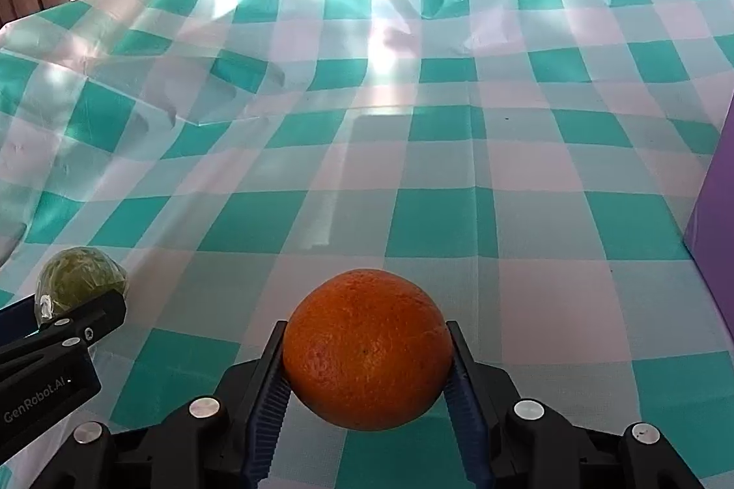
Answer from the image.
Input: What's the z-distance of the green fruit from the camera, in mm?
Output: 156 millimeters
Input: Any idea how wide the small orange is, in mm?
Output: 43 millimeters
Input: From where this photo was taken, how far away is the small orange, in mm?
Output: 90 millimeters
